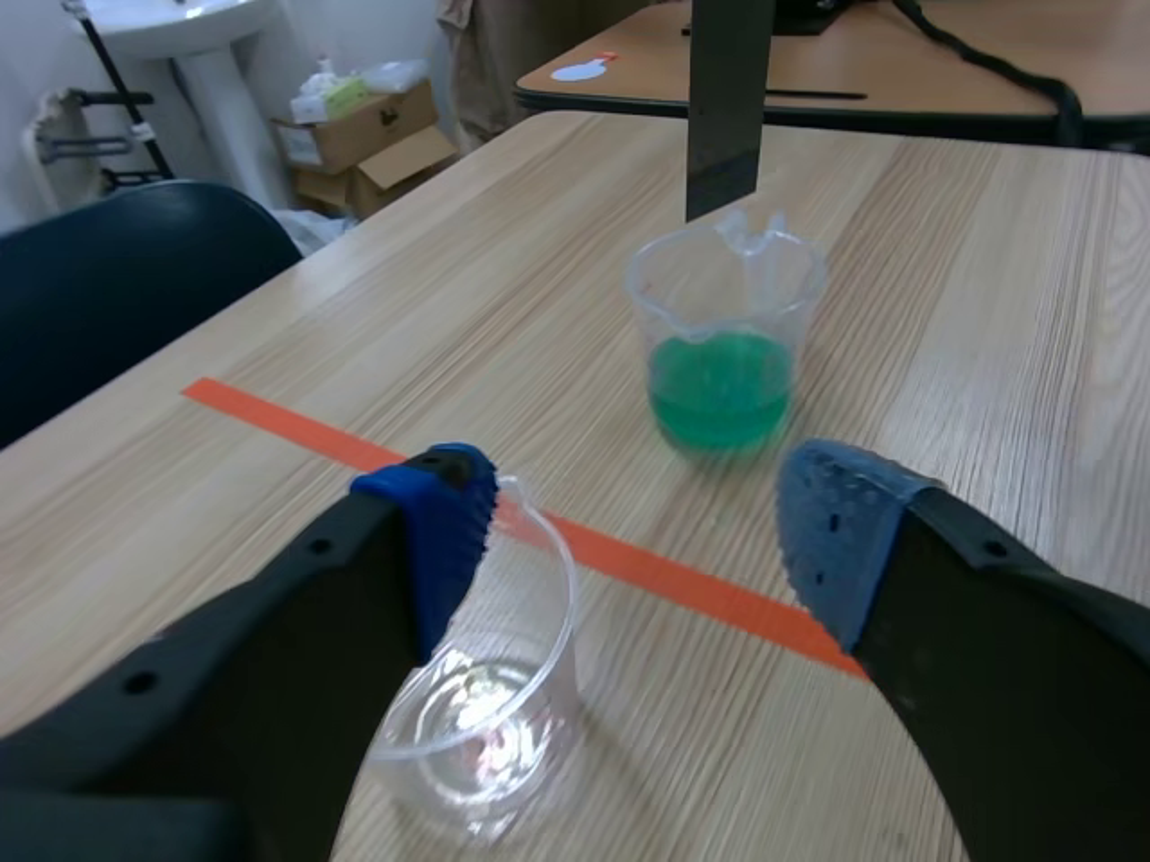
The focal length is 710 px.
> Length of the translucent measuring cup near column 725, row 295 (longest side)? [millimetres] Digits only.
115
